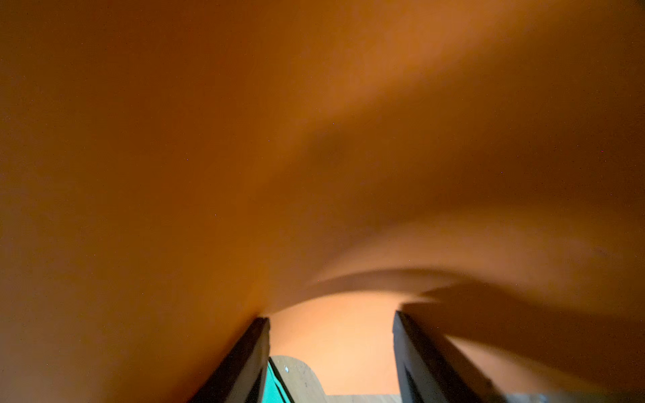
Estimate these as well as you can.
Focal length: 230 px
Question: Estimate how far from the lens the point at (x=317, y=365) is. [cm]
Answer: 13.3

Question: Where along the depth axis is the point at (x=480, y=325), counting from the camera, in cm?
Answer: 6.7

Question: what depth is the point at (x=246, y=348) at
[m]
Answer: 0.078

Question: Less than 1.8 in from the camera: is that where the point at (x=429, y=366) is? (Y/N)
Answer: N

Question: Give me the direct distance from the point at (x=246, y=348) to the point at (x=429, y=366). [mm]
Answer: 59

